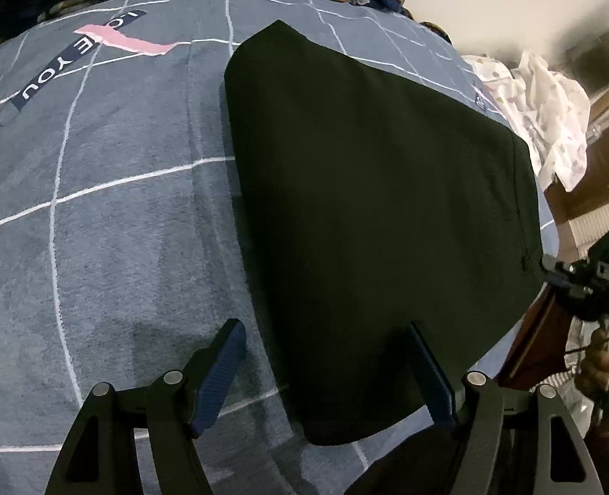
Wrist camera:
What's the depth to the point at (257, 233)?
About 12.8 cm from the camera.
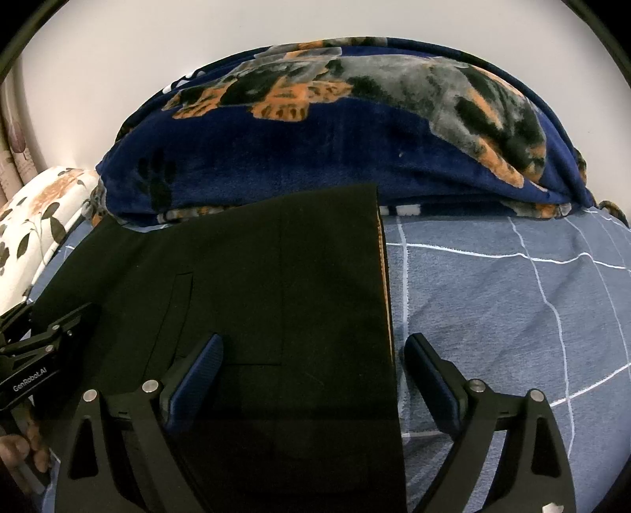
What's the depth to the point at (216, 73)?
About 22.0 cm from the camera.
